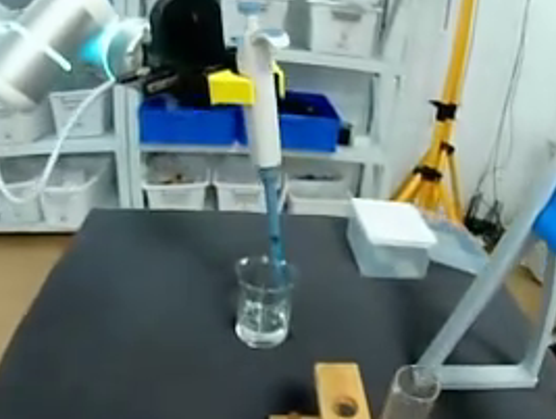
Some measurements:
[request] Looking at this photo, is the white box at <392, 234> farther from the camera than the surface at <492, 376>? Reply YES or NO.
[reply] YES
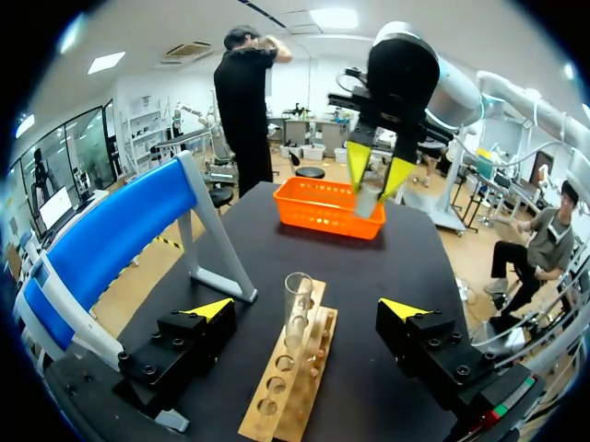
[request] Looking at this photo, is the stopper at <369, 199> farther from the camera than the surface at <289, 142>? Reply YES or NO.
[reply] NO
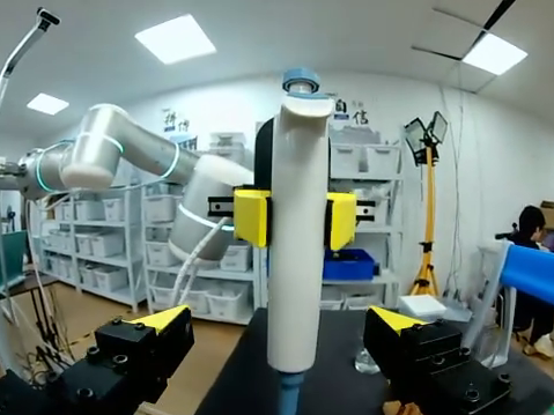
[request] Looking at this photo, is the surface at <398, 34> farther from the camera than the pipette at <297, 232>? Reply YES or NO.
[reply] YES
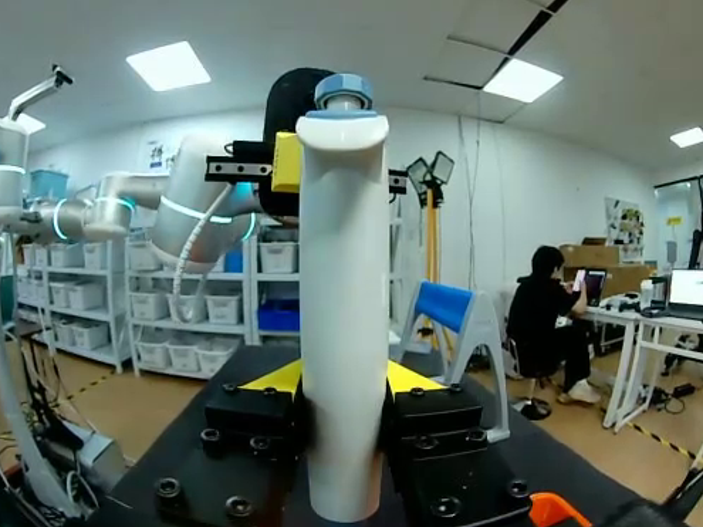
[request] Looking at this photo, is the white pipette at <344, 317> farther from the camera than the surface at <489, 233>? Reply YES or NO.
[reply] NO
